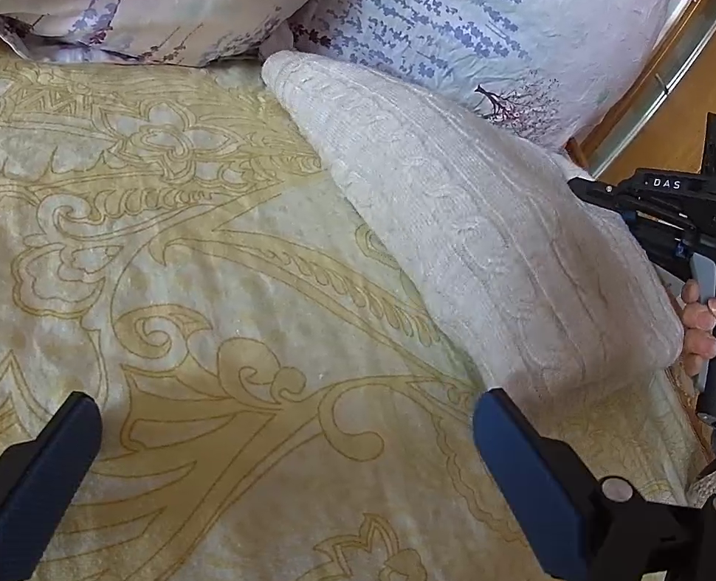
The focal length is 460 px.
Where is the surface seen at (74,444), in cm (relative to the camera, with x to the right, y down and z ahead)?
(-6.2, 3.6, 8.2)

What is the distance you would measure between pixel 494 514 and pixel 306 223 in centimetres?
14.7

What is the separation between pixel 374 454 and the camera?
5.69 inches

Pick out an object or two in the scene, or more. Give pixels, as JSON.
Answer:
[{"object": "cream cable-knit sweater", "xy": [469, 233]}]

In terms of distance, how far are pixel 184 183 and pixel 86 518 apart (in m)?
0.136

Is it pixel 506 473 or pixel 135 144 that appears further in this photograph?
pixel 135 144

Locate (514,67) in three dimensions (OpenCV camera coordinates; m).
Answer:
(0.141, -0.188, 0.342)

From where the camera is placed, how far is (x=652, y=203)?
26.2cm

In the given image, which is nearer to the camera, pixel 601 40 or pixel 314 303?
pixel 314 303

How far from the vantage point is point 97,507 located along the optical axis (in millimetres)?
89

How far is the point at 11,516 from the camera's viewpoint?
0.054 m

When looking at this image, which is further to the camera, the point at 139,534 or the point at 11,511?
the point at 139,534

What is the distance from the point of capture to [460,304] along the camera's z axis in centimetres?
18.2

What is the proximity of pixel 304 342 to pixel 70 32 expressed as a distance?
0.644ft

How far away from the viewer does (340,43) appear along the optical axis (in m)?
0.296

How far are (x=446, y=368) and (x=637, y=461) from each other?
0.540 ft

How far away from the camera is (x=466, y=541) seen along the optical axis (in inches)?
5.50

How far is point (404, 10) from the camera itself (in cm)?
28.5
